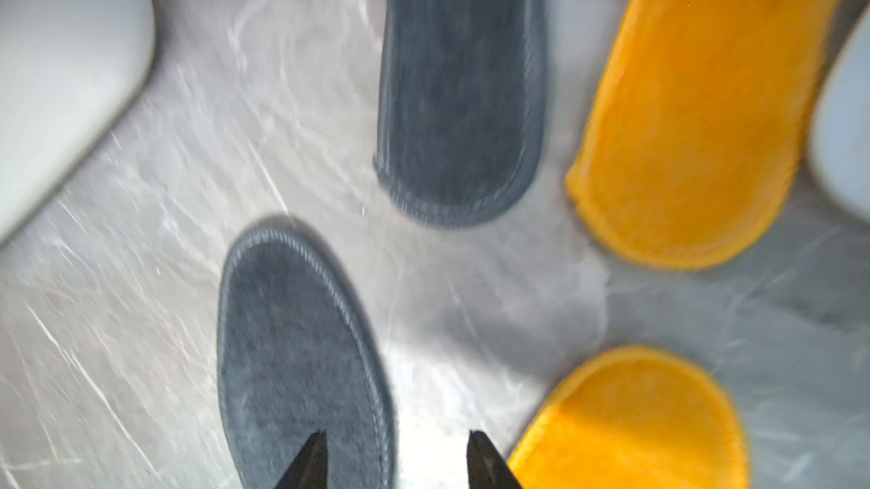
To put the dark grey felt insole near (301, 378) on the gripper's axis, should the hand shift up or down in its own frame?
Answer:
To aim directly at the dark grey felt insole near (301, 378), the end effector must shift, in its own frame, down.
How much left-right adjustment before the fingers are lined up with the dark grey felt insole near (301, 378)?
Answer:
Roughly 4.5cm to the left for the dark grey felt insole near (301, 378).
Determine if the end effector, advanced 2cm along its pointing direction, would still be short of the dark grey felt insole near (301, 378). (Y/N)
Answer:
Y
